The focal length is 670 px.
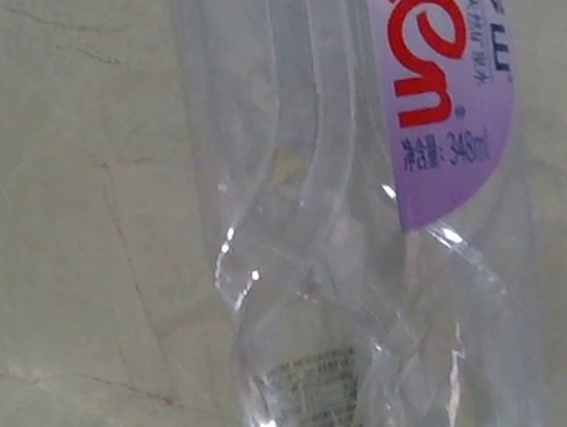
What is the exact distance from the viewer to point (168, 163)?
0.508 feet

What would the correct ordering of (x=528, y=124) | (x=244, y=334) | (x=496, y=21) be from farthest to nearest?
(x=244, y=334) > (x=528, y=124) > (x=496, y=21)

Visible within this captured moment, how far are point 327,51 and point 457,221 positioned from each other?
0.148ft

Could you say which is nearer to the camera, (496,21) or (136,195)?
(496,21)

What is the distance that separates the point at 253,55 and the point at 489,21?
2.60 inches

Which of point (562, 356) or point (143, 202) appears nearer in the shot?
point (562, 356)

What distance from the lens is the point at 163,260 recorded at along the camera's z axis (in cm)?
15.8

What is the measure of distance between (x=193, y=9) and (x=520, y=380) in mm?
107

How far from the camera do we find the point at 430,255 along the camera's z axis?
141 mm

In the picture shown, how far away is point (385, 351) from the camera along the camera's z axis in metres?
0.15

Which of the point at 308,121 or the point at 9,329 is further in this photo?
the point at 9,329

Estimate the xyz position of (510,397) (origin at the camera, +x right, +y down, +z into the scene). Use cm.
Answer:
(5.0, 4.0, 13.9)

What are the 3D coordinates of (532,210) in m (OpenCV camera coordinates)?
(0.052, -0.001, 0.135)

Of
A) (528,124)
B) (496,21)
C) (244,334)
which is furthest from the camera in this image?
(244,334)

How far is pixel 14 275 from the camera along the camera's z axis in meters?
0.17

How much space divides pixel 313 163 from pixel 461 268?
0.04 metres

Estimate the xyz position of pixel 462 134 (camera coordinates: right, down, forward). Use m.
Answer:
(0.024, -0.011, 0.089)

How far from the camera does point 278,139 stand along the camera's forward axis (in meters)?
0.15

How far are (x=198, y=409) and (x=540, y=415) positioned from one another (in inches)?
3.11

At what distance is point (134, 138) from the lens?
15.6 centimetres

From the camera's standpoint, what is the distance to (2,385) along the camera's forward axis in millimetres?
173

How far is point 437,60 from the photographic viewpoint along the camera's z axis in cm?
8.8

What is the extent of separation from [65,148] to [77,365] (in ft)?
0.17
